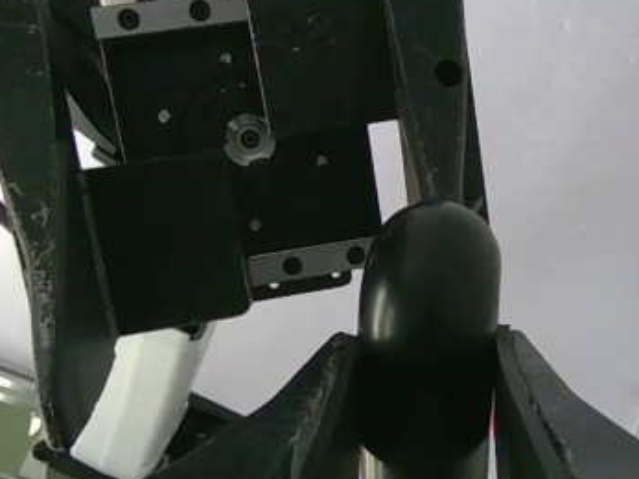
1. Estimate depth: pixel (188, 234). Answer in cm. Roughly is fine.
24 cm
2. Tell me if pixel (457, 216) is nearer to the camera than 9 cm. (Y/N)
N
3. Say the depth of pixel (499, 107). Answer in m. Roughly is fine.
0.70 m
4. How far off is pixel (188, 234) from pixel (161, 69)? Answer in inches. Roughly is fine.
2 in
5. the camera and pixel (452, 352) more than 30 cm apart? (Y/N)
N
